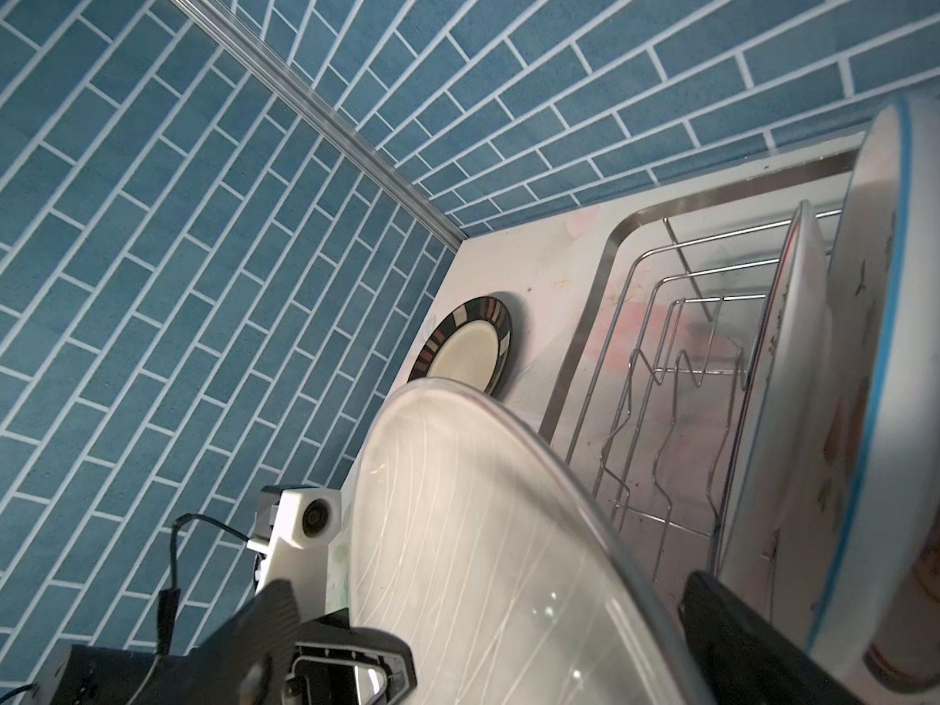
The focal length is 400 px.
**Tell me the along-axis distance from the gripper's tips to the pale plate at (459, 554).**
1.5 in

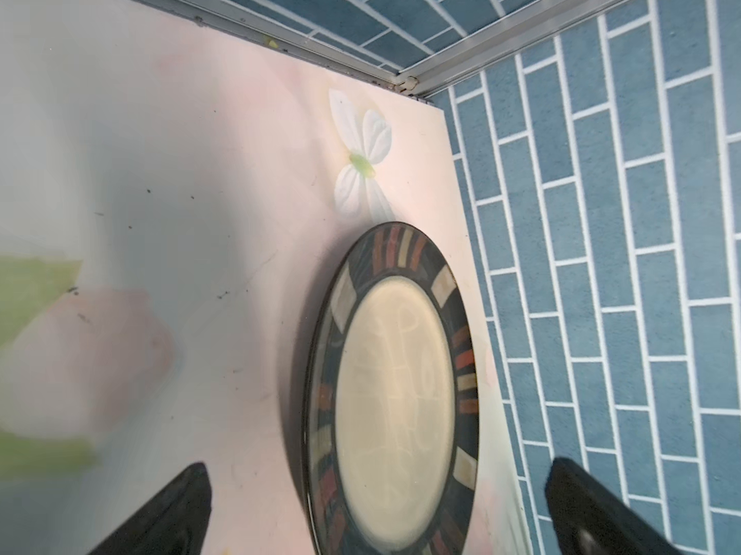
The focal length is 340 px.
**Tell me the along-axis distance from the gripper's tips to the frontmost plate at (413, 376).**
5.5 in

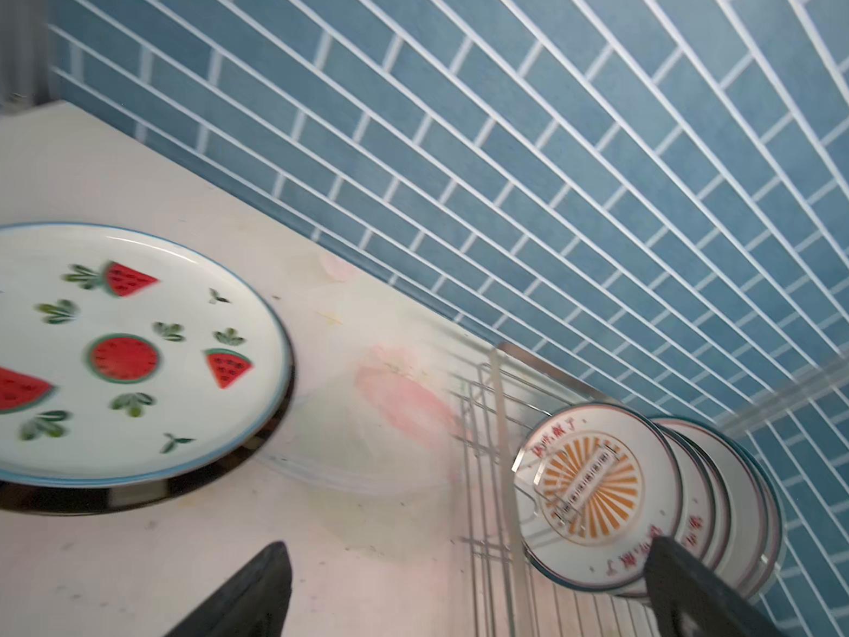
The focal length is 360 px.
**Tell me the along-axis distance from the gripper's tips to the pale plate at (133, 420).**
5.3 in

